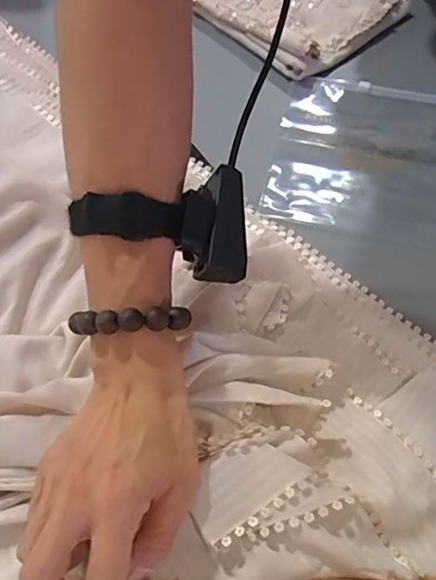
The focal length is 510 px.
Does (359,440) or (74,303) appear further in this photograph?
(74,303)

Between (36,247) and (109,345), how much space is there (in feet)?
0.58

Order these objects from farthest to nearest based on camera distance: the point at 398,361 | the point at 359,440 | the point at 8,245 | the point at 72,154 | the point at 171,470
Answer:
the point at 8,245 > the point at 398,361 > the point at 359,440 > the point at 72,154 > the point at 171,470

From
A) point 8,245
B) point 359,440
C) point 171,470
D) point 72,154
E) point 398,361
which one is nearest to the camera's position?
point 171,470

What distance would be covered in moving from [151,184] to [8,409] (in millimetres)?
180

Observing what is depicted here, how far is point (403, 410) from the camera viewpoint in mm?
358

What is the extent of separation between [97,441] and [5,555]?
4.41 inches

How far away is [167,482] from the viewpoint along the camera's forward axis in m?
0.29

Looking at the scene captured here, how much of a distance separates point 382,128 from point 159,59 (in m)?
0.32

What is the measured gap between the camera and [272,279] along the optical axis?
1.421 ft

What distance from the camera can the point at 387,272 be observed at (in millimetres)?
456

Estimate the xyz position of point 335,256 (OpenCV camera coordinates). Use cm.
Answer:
(10.7, -3.0, 46.9)

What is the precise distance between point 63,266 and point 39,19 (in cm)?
36.6

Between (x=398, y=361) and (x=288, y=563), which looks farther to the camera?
(x=398, y=361)

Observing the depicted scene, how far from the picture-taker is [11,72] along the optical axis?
0.60m

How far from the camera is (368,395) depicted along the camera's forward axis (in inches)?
14.93

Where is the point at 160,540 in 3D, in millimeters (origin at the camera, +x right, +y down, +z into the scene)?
(-34, 145, 287)

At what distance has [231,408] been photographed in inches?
13.31

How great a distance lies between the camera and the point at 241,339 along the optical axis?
14.06 inches

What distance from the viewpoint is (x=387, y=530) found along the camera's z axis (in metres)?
0.32

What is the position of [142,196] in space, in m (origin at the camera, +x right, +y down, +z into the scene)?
(-0.043, -0.053, 0.308)

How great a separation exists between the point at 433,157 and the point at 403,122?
0.06 metres
